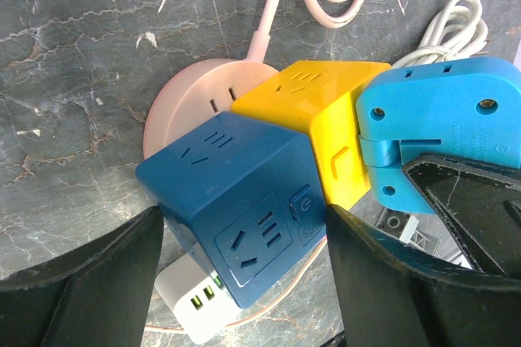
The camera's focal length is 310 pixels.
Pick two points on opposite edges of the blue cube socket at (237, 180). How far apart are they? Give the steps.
Physical span ≈ 8.2 cm
Opposite edges: (201, 125), (293, 264)
Apparent span = √((293 − 201)² + (264 − 125)²) = 167 px
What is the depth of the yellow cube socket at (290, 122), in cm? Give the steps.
Physical span ≈ 6.0 cm
Opposite edges: (238, 113), (357, 134)
Apparent span = √((357 − 238)² + (134 − 113)²) = 121 px
Distance = focal length × physical span / apparent span = 310 × 6.0 / 121 = 15.4 cm
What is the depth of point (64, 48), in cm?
14.1
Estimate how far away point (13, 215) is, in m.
0.148
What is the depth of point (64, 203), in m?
0.160
